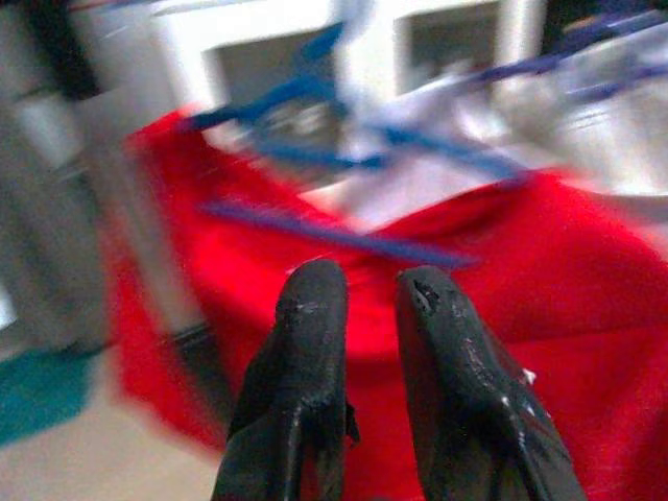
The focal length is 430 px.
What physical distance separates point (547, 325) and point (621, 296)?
33 mm

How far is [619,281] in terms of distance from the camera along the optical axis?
179mm

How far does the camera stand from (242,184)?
0.867ft

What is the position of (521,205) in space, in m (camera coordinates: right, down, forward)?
(0.081, -0.020, 0.185)

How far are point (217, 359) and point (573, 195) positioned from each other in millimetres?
208

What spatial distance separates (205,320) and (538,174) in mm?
189

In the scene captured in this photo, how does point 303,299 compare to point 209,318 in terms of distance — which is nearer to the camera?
point 303,299

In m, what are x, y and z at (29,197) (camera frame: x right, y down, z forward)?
(-0.684, -0.121, 0.945)

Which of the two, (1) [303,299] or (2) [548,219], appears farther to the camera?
(2) [548,219]

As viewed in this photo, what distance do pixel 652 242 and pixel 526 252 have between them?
48mm

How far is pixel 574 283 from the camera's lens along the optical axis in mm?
183

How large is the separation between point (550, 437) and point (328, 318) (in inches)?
1.42

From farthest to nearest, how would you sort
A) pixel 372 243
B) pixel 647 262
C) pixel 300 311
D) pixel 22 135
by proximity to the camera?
pixel 22 135 → pixel 372 243 → pixel 647 262 → pixel 300 311

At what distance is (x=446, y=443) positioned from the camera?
0.065m

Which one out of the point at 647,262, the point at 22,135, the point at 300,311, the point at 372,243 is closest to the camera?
the point at 300,311

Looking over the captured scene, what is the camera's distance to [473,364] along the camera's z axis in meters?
0.062

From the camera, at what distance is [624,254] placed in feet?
0.565

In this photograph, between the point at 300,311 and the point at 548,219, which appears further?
the point at 548,219

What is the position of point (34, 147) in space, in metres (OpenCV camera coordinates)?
(-0.653, -0.227, 0.917)

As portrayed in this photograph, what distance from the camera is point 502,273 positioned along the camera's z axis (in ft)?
0.621

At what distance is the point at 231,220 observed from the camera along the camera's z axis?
0.884ft

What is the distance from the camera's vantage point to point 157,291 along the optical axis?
21.8 centimetres
